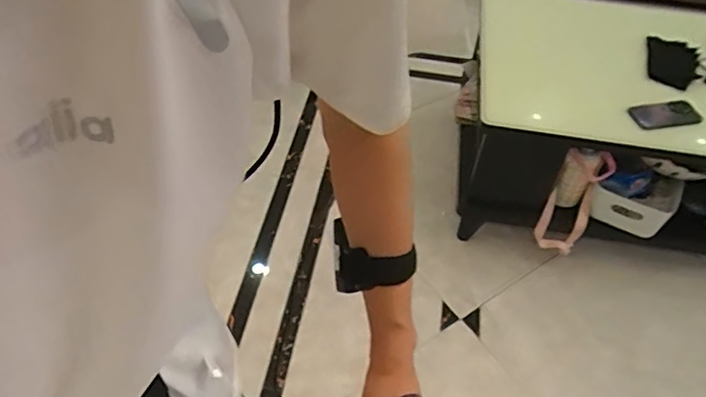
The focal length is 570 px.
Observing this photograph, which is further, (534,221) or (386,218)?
(534,221)

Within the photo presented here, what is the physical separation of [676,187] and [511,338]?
58.1cm

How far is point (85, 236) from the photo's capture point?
225mm

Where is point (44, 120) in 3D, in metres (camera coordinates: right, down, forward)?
(-0.110, -0.028, 0.202)

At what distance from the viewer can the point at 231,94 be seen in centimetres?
24.2

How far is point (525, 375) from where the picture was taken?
1.36 meters

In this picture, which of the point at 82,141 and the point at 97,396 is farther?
the point at 97,396

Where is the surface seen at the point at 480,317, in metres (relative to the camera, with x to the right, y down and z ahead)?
(0.330, 0.307, 1.462)

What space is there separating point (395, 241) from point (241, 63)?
0.24 meters

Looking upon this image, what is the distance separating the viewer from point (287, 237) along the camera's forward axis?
5.298ft

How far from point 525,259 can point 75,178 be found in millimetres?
1524

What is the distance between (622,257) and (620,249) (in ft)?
0.10

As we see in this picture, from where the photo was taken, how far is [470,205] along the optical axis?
5.281ft

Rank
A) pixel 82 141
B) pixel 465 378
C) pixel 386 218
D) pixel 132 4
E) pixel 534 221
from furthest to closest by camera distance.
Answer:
pixel 534 221 → pixel 465 378 → pixel 386 218 → pixel 82 141 → pixel 132 4

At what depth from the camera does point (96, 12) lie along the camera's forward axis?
17.9cm

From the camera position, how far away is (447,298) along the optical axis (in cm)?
146.8

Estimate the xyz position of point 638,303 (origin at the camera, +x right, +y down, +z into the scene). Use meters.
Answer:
(0.765, 0.282, 1.518)

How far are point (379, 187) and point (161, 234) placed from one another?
218 millimetres

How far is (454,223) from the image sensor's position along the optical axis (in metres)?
1.67

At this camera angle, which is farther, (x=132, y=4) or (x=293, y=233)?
(x=293, y=233)

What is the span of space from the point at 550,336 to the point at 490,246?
315 millimetres

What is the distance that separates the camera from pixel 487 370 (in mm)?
1361

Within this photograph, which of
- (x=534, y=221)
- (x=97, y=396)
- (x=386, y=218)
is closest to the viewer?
(x=97, y=396)
